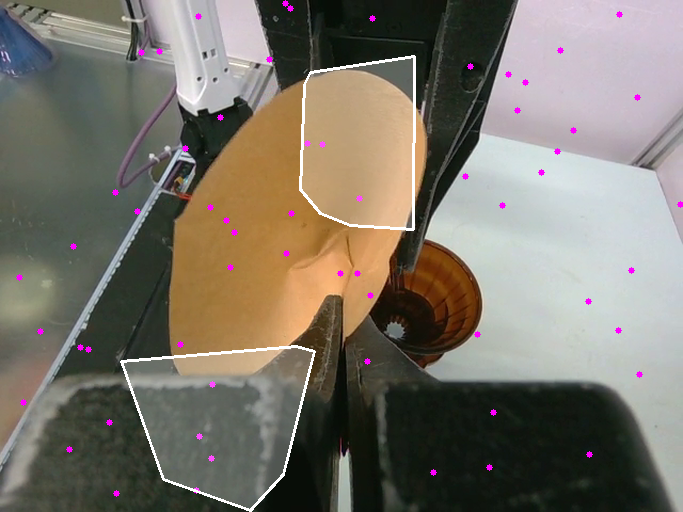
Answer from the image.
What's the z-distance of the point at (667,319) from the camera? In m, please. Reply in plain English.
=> About 0.599 metres.
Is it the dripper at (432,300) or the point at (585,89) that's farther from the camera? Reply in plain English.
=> The point at (585,89) is farther.
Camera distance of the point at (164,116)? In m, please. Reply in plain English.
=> About 0.704 metres.
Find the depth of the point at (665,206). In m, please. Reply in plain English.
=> Around 0.735 metres.
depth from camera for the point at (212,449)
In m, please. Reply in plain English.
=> That's 0.031 metres.
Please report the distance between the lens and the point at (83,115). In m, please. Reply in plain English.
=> Around 0.682 metres.
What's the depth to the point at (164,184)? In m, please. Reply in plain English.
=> It's about 0.621 metres away.
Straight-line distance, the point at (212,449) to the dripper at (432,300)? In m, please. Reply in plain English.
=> Close to 0.360 metres.
